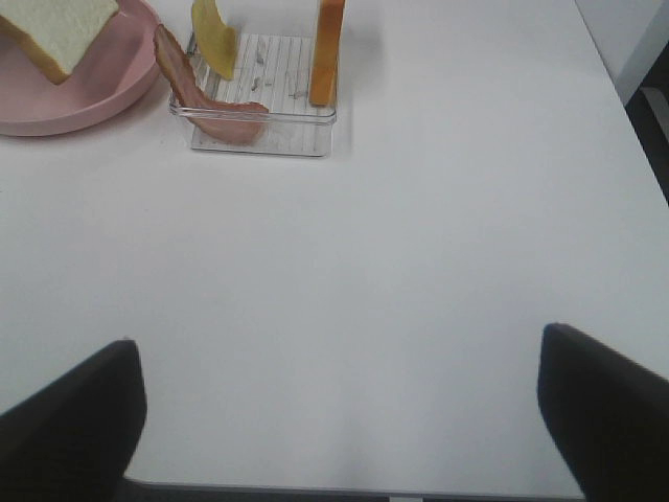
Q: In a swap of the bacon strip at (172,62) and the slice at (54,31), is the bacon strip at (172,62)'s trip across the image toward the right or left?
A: left
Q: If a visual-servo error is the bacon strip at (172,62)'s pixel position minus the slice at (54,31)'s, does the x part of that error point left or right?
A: right
